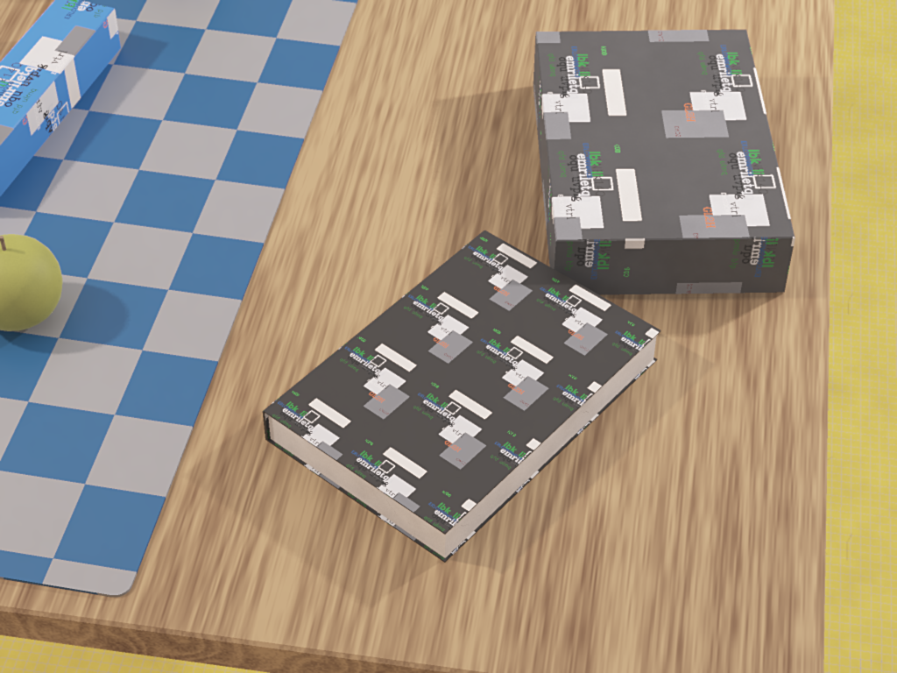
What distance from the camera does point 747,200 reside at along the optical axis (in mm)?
1126

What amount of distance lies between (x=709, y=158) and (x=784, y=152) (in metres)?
0.101

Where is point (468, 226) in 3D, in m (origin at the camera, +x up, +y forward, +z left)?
(0.072, 1.180, -0.013)

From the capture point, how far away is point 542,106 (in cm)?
119.3

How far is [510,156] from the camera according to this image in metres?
1.229

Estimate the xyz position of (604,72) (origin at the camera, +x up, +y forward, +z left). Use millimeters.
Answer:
(179, 1216, -106)

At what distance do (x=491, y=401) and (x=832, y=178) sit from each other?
1.258 meters

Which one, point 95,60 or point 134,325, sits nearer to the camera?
point 134,325

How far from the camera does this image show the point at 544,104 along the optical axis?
3.909ft

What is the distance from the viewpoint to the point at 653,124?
1.177 meters

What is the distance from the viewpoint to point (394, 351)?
1064 mm

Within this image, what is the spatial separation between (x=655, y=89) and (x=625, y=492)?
313 mm

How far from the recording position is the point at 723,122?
1.180 meters

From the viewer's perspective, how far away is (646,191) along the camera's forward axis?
1132 mm

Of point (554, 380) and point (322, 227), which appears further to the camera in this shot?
point (322, 227)

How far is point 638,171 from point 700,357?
132mm

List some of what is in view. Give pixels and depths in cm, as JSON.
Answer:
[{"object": "box", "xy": [659, 163], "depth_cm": 115.1}]

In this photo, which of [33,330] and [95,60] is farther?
[95,60]
